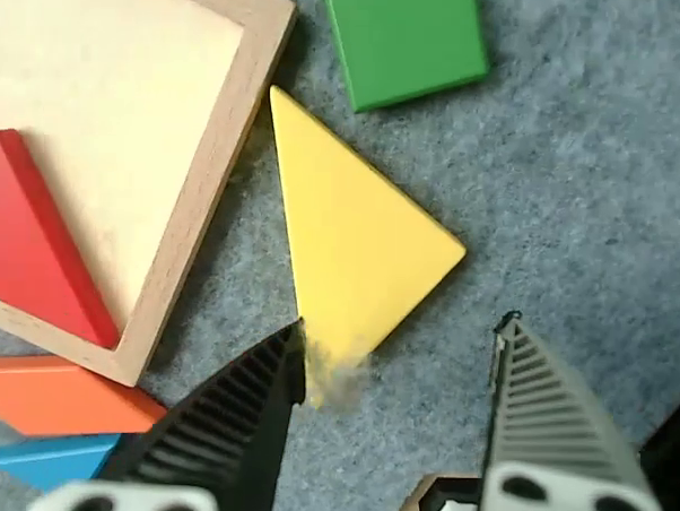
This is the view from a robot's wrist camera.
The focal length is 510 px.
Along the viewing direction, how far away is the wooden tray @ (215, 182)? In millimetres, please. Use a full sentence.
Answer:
The z-distance from the camera to the wooden tray @ (215, 182) is 137 mm.
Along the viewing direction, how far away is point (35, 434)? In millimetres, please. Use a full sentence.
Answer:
The z-distance from the camera to point (35, 434) is 164 mm.
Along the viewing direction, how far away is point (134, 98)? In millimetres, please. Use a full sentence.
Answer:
The z-distance from the camera to point (134, 98) is 137 mm.
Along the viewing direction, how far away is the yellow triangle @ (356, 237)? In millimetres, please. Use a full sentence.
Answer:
The z-distance from the camera to the yellow triangle @ (356, 237) is 139 mm.
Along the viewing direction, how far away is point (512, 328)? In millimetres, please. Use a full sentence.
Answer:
The z-distance from the camera to point (512, 328) is 118 mm.
